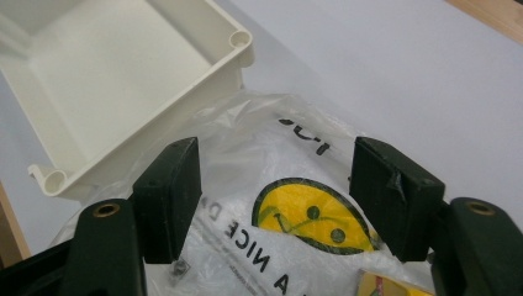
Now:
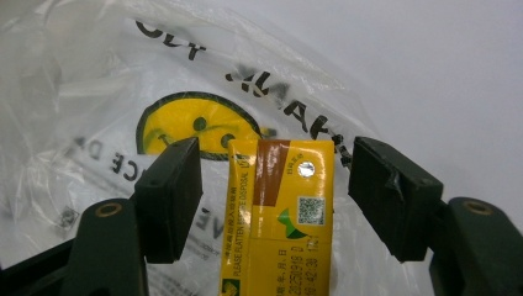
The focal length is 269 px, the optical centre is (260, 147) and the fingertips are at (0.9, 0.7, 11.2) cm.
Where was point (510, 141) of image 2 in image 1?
out of view
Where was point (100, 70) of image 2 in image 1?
[234, 142]
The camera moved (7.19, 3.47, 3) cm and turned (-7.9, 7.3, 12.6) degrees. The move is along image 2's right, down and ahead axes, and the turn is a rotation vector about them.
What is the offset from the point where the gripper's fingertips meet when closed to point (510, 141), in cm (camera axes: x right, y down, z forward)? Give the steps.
In image 1: out of view, so can't triangulate
Depth: about 19.8 cm
Right of the camera = (x - centre x) * depth / focal length = (510 - 260) * 19.8 / 269 = 18.4 cm
Down from the camera = (y - centre y) * depth / focal length = (141 - 147) * 19.8 / 269 = -0.4 cm
Offset = (right, down, depth) - fingertips = (18.4, -0.4, 19.8) - (0.9, 0.7, 11.2) = (17.5, -1.1, 8.6) cm
Between the fingers? no
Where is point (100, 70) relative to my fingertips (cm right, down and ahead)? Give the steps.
In image 1: (234, 142)
Lens distortion: small
Corrected for the turn = (234, 142) rotated by (7.9, -7.3, -12.6) degrees = (194, 114)
Disparity in x = 194 - 100 = 94 px
Pixels from centre = 194 - 260 = -66 px
Depth = (focal length * move right - pixels from centre * move ahead) / disparity = (269 * 7.19 - (-66) * 3) / 94 = (1934.11 - (-198)) / 94 = 2132.11 / 94 = 22.7 cm
Right of the camera: about -13.7 cm
Down from the camera: about -6.5 cm
Offset = (right, down, depth) - fingertips = (-13.7, -6.5, 22.7) - (0.9, 0.7, 11.2) = (-14.6, -7.2, 11.5) cm
Between the fingers? no
